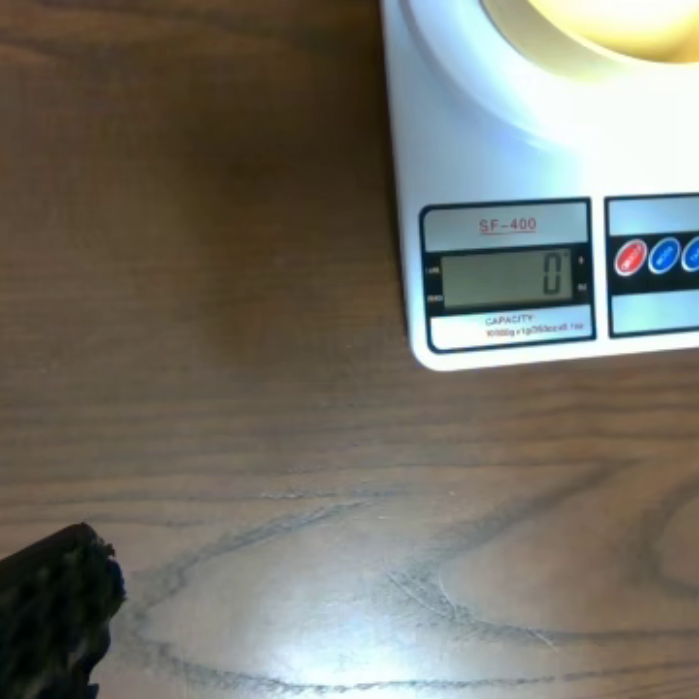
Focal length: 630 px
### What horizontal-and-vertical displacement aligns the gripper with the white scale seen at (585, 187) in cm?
right: 6.4, then up: 2.2

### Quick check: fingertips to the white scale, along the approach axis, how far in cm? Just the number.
17.6

